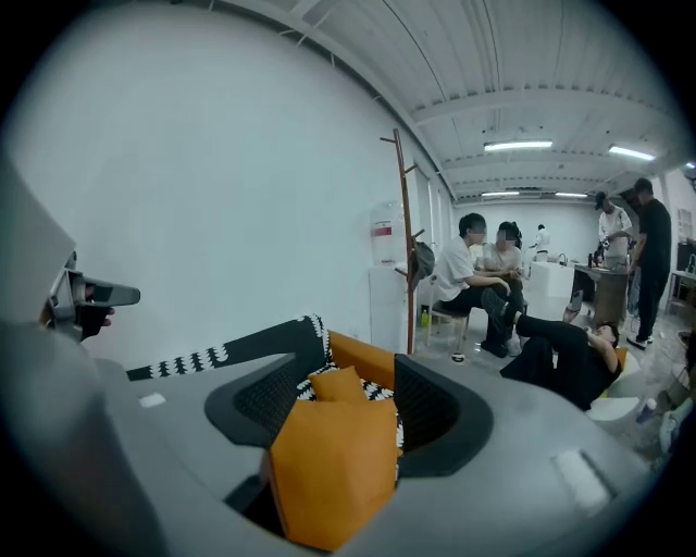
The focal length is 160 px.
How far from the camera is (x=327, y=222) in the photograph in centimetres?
92.4

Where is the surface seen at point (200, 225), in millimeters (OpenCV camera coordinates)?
(-536, -185, 467)

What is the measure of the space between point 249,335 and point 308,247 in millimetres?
504

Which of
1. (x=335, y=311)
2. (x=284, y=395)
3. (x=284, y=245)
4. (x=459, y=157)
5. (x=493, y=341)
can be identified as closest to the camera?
(x=284, y=395)

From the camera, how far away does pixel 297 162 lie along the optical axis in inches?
29.20

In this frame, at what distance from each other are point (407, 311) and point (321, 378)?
32.22 inches

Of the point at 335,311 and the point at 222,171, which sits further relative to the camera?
the point at 335,311

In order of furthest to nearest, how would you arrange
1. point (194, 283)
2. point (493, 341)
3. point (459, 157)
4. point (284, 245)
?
point (459, 157), point (493, 341), point (284, 245), point (194, 283)

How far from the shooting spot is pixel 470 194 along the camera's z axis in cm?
415.3

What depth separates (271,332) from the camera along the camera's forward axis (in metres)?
0.670

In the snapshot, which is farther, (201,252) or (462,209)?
(462,209)

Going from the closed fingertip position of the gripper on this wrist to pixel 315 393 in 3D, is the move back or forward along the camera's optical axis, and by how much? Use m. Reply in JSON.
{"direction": "forward", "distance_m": 0.400}

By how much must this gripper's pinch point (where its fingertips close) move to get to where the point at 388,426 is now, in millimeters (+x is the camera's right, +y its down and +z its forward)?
(102, 292, 185)

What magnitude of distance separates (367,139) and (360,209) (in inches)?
27.29

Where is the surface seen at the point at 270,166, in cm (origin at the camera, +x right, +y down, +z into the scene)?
(-35.9, -51.0, 64.1)

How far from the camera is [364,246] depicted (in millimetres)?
1192

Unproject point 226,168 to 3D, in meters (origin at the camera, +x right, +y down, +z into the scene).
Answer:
(-0.488, -0.439, 0.504)

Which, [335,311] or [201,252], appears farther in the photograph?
[335,311]

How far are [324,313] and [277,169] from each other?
0.804 m

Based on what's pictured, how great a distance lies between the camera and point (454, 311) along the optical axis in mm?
1264

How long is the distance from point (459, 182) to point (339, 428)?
5.591 meters

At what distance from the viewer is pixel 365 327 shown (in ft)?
4.143

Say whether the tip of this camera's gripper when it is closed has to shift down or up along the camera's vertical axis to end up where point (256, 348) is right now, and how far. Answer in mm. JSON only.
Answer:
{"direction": "down", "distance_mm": 244}

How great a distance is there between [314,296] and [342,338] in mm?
268

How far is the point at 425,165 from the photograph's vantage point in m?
2.624

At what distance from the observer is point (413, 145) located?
2.069m

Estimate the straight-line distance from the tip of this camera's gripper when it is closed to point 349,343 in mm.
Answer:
706
